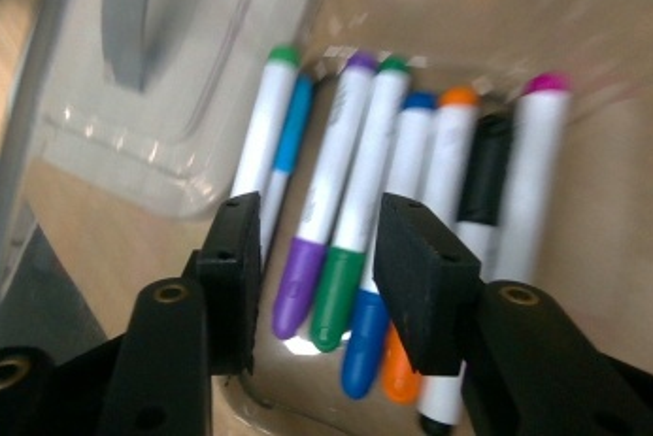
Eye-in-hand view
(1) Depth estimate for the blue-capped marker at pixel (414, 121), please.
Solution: approx. 17.8 cm
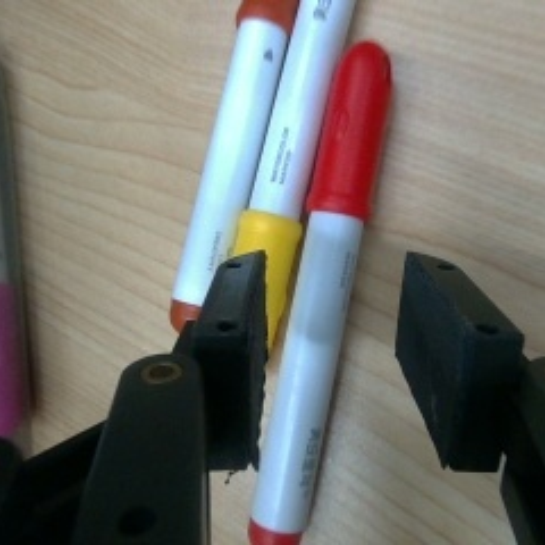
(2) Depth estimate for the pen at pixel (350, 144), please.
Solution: approx. 12.7 cm
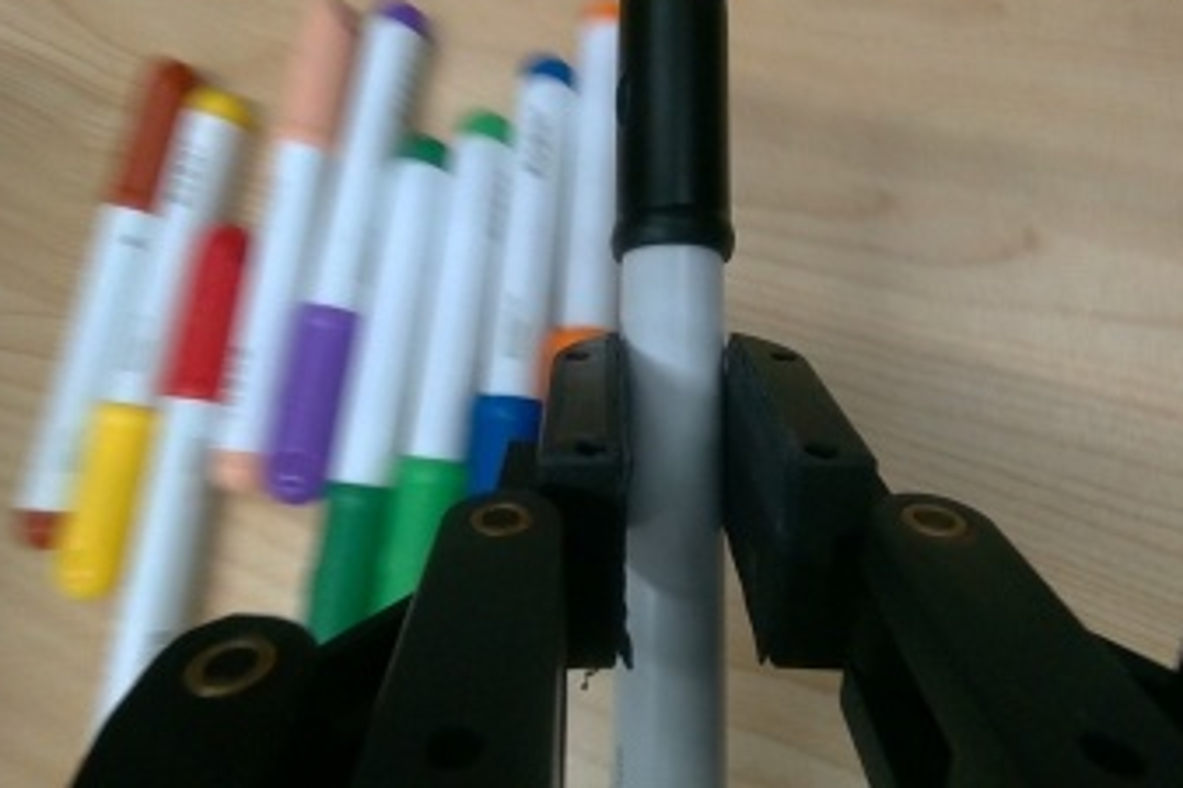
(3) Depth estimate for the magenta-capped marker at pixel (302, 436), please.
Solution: approx. 17.8 cm
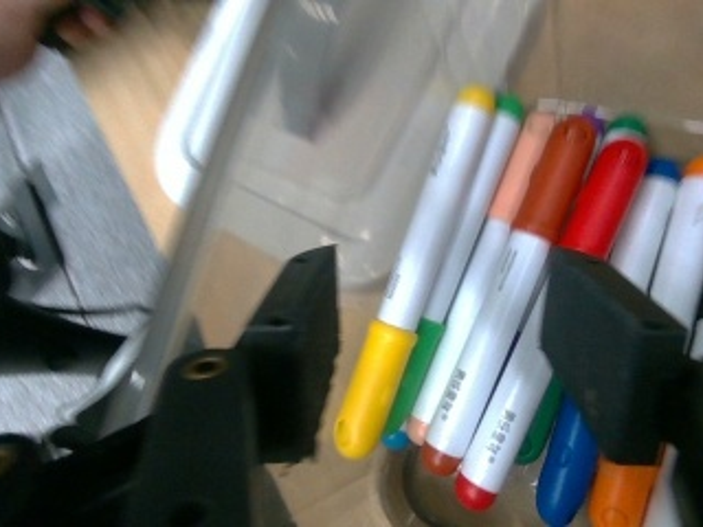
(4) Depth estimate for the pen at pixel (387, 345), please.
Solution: approx. 17.4 cm
